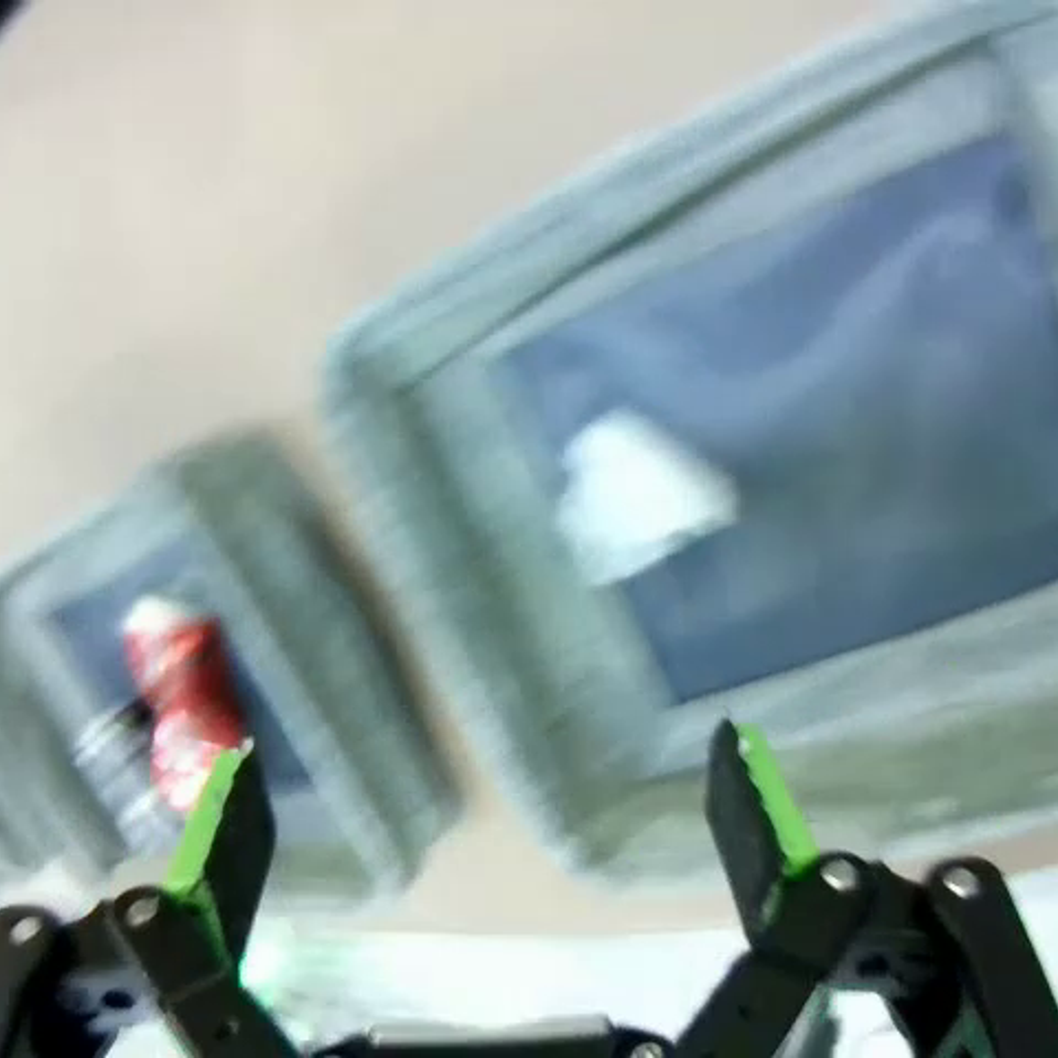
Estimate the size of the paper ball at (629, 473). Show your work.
Actual size ≈ 5.6 cm
Edges: (599, 416), (670, 551)
Apparent size = √((670 − 599)² + (551 − 416)²) = 153 px
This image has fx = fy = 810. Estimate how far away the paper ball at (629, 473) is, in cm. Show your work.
Depth = focal length × actual size / apparent size = 810 × 5.6 / 153 = 29.6 cm
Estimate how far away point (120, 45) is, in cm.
31.7
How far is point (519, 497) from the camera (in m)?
0.311
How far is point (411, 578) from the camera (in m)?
0.272
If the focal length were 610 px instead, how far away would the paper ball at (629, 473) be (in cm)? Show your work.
Depth = focal length × actual size / apparent size = 610 × 5.6 / 153 = 22.3 cm
